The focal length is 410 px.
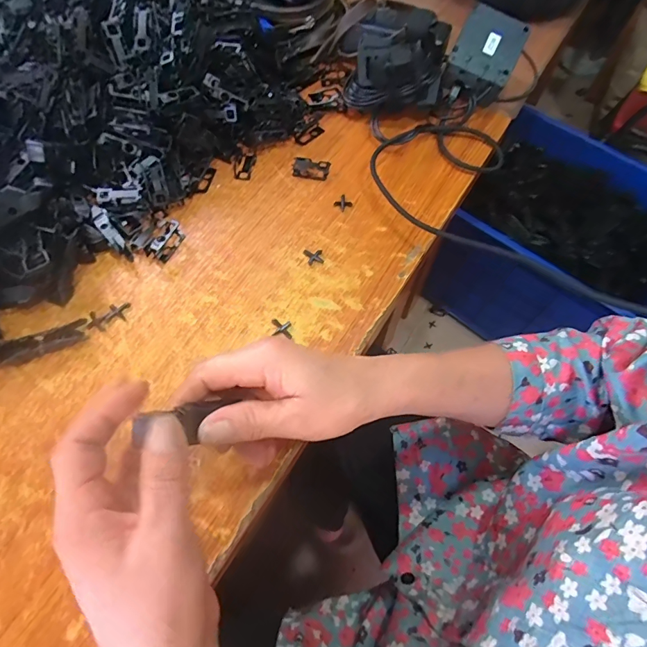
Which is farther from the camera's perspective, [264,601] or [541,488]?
[264,601]

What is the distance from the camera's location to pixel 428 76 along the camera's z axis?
1.526 ft

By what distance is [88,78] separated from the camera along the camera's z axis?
40.9cm

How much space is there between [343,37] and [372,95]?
0.133m

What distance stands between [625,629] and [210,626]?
8.05 inches

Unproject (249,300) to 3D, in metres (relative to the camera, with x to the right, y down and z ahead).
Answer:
(-0.067, -0.020, 0.372)

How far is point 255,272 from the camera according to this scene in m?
0.388

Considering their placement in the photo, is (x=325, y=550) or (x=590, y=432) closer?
(x=590, y=432)

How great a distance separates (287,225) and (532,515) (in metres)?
0.331

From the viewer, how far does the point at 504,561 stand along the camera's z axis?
32.7 centimetres

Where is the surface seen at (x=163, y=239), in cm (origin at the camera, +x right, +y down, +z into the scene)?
(-14.8, -7.8, 38.3)

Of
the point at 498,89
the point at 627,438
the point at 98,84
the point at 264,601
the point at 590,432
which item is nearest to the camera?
the point at 627,438

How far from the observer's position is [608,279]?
2.850 ft

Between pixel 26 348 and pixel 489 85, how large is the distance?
54.1 cm

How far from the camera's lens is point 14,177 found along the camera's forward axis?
39.2cm

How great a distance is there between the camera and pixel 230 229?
16.22 inches

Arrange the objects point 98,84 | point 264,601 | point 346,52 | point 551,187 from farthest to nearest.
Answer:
1. point 551,187
2. point 264,601
3. point 346,52
4. point 98,84

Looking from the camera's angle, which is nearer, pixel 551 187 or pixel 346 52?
pixel 346 52

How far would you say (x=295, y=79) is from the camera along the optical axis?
1.738ft

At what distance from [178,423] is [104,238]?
0.247 m

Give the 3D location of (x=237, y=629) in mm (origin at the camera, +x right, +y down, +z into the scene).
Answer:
(-148, 522, 706)

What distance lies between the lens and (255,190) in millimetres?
438

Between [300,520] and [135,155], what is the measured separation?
2.108 feet
